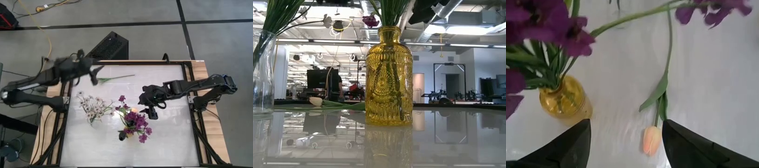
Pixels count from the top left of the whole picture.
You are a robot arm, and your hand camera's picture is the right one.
- Report the horizontal and vertical correction that brings the gripper in line with the peach tulip at x=652, y=139.
- 2.2 inches right and 4.1 inches down should do it.
- remaining fingertip advance to the peach tulip at x=652, y=139?
- Still 5.6 inches.
